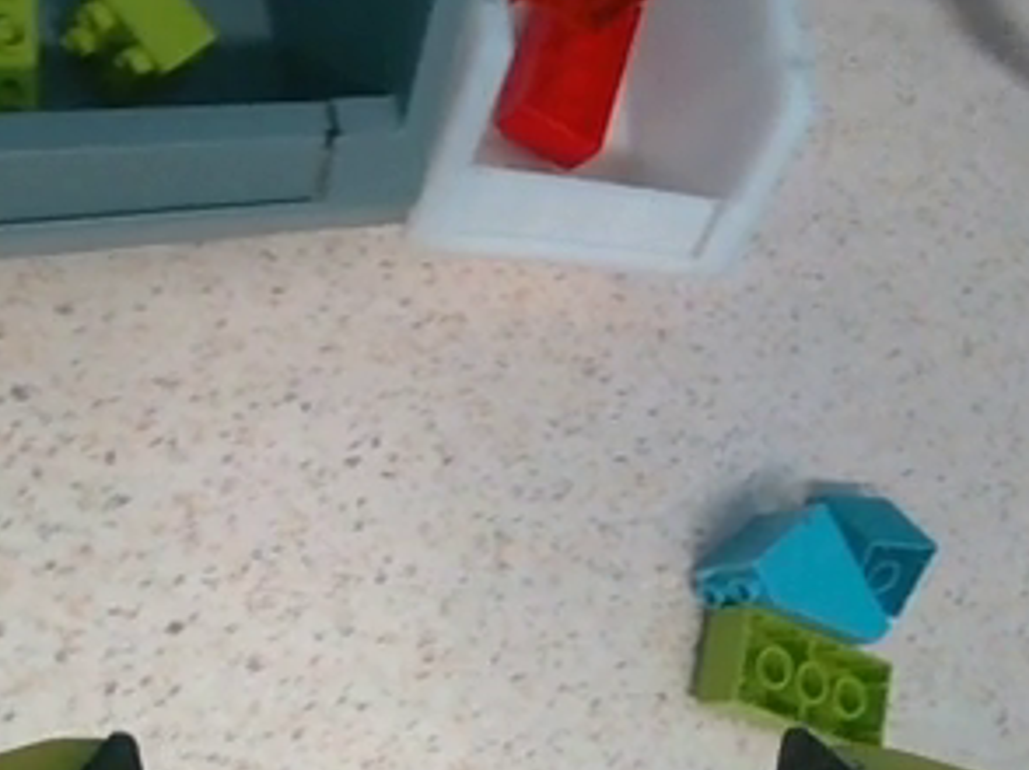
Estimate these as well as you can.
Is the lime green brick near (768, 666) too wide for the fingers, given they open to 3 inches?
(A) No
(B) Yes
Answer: A
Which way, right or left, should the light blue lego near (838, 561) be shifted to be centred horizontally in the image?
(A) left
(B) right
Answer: A
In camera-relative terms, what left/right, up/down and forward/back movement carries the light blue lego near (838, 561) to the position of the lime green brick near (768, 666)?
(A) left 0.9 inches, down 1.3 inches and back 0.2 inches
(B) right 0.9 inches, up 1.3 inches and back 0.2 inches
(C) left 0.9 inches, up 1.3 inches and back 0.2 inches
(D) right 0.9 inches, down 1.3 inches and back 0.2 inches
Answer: A
